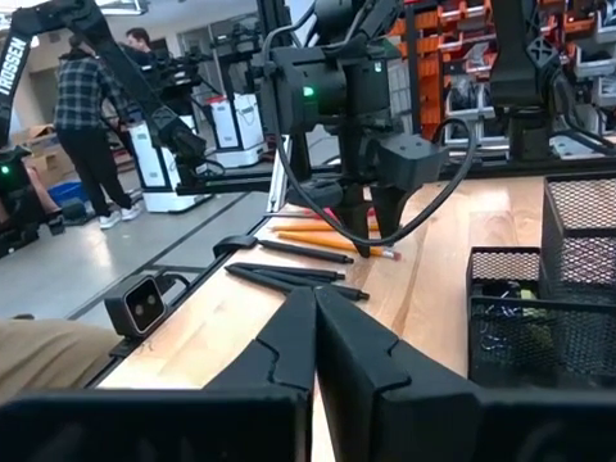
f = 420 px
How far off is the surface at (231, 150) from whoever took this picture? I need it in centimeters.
428.1 centimeters or so.
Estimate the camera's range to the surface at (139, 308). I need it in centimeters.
I'd say 37.4 centimeters.
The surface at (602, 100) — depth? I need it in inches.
About 72.6 inches.
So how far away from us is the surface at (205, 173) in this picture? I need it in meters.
Around 0.862 meters.
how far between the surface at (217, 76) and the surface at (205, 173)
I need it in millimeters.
The distance is about 3419 millimeters.
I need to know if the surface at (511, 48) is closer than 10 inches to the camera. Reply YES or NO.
NO
